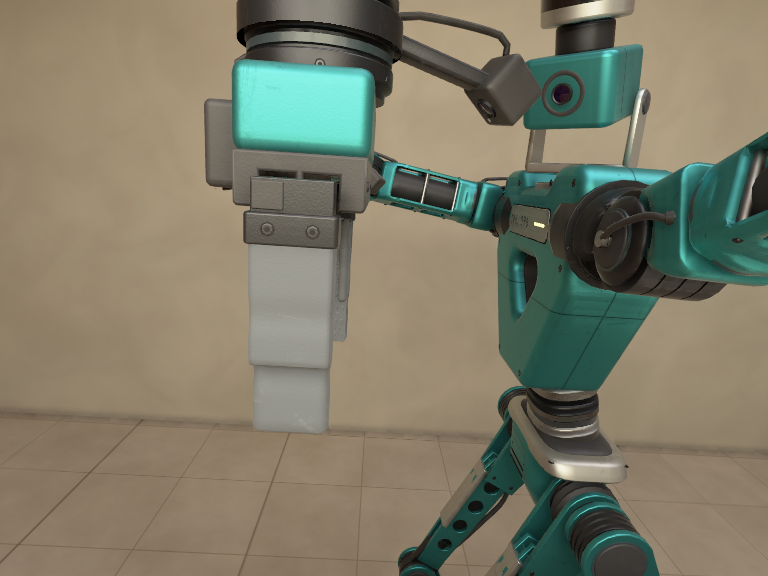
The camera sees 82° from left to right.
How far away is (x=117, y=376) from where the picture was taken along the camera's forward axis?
2055 millimetres

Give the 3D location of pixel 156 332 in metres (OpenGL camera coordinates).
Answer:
(-1.026, -0.201, -2.009)

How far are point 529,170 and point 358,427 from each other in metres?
1.748

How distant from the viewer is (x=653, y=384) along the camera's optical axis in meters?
2.097

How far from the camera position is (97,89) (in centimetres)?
177.4

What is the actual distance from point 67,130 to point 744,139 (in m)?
2.782

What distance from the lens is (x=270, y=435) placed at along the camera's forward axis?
2.047 metres

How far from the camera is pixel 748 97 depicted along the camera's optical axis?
1811 mm

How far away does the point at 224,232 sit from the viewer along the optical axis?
6.265ft

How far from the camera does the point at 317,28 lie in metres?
0.164

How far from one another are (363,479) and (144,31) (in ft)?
6.427

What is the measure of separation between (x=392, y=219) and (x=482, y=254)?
42.2 centimetres

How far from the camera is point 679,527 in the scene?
5.397ft

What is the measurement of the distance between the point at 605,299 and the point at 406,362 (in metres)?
1.603

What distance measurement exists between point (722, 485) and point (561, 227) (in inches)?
83.08

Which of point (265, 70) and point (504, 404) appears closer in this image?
point (265, 70)

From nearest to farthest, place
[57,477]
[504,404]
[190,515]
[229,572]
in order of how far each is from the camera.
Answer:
[504,404]
[229,572]
[190,515]
[57,477]

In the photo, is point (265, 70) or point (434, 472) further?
point (434, 472)

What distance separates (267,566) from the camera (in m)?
1.360

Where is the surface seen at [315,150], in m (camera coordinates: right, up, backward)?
(-0.024, 0.049, -0.158)

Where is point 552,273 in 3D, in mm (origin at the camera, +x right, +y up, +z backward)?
(198, 17, -524)

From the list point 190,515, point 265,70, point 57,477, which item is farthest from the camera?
point 57,477

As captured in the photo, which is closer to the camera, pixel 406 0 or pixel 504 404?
pixel 504 404
